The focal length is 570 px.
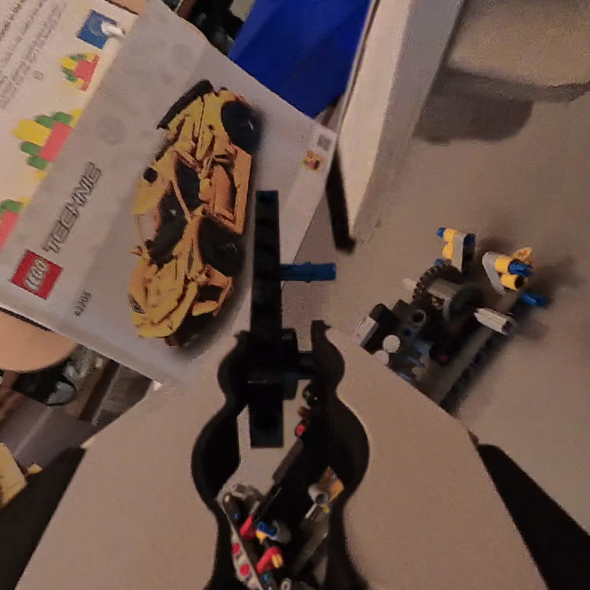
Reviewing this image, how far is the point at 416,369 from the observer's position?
0.271 metres

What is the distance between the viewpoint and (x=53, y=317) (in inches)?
15.64

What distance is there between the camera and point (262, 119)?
51.9 cm

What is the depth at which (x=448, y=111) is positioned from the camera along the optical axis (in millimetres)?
197

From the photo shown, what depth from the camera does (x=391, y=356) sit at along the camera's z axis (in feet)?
0.816

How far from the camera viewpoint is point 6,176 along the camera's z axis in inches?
18.55

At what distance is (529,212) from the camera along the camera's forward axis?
28.2cm

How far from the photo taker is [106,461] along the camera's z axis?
0.289ft

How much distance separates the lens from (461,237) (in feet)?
0.916
